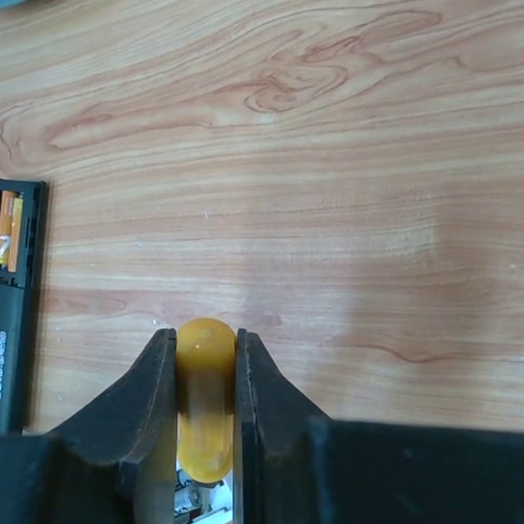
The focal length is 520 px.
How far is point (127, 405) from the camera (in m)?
0.091
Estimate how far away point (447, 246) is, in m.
0.190
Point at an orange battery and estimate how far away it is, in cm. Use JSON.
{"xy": [8, 194], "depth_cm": 29.8}
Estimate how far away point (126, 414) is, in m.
0.087
